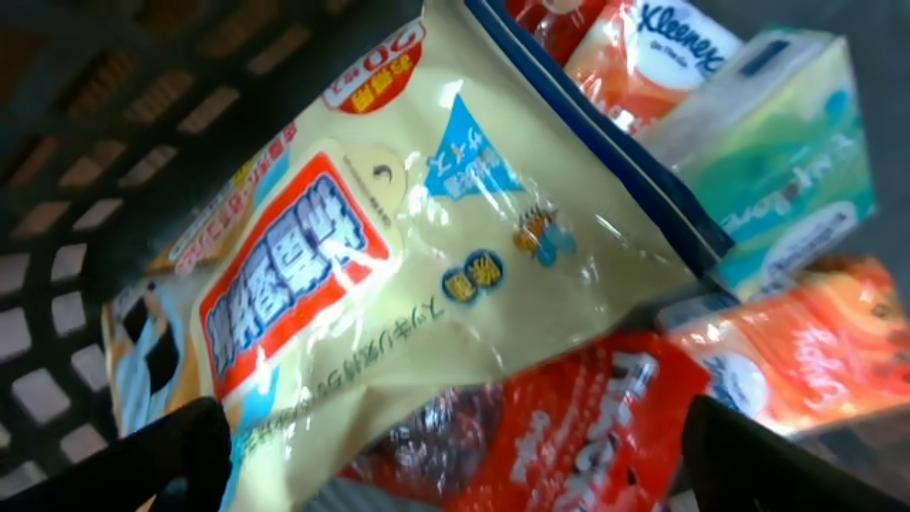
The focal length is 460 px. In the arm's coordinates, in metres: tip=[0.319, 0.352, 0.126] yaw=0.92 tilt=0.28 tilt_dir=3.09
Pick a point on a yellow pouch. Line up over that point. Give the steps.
Yellow pouch: pixel (427, 256)
Where the gripper would land: (473, 348)
Offset right in the image: about -0.014 m
Offset up in the image: about 0.025 m
Image right, in the arm's axes = (cos(yaw), sin(yaw)) = (cos(0.92), sin(0.92)) = (0.606, 0.796)
Image up, in the arm's axes = (-sin(yaw), cos(yaw)) = (-0.796, 0.606)
Move = offset right * image right + offset up * image up = -0.014 * (0.606, 0.796) + 0.025 * (-0.796, 0.606) = (-0.028, 0.004) m
Target = tip + move = (0.319, 0.352) + (-0.028, 0.004) = (0.291, 0.356) m
Distance to move = sqrt((-0.028)^2 + 0.004^2) = 0.028 m
Lined up before the move (within 0.02 m)? 0.028 >= 0.02, so no
